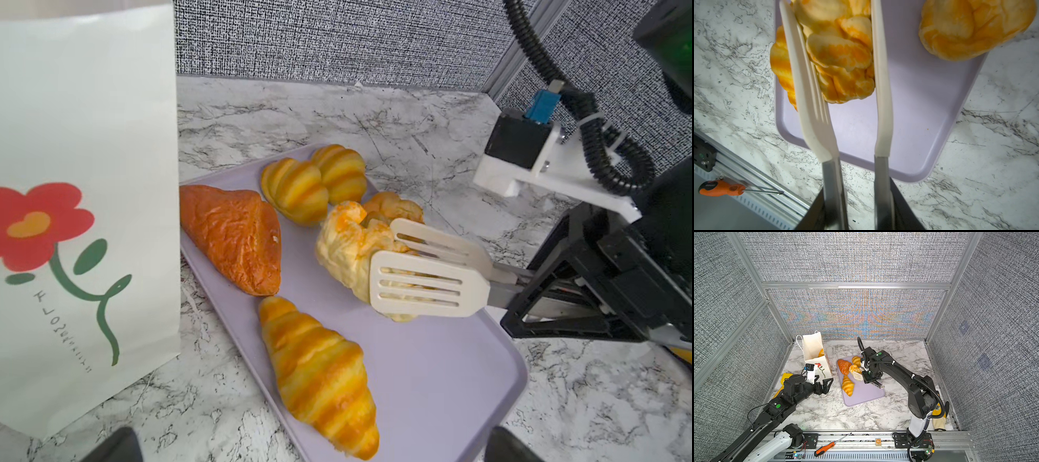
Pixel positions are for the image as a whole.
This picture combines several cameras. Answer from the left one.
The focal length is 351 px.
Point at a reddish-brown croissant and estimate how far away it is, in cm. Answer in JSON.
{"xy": [235, 235], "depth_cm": 33.6}
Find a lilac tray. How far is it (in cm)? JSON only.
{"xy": [443, 387], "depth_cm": 35.9}
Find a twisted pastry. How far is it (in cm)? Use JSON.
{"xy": [345, 250], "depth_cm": 29.0}
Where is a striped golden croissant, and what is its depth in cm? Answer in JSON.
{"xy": [319, 376], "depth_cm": 28.3}
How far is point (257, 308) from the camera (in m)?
0.34
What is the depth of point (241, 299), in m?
0.35
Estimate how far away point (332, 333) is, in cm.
31.0
